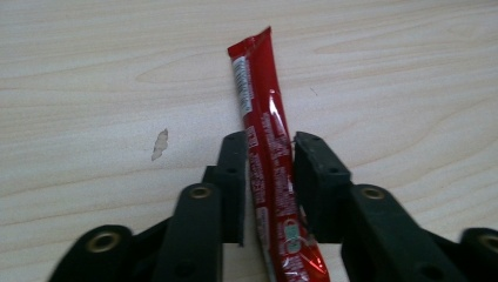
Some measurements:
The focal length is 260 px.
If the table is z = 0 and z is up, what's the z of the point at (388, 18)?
0.0 cm
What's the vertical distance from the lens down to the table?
11.9 cm
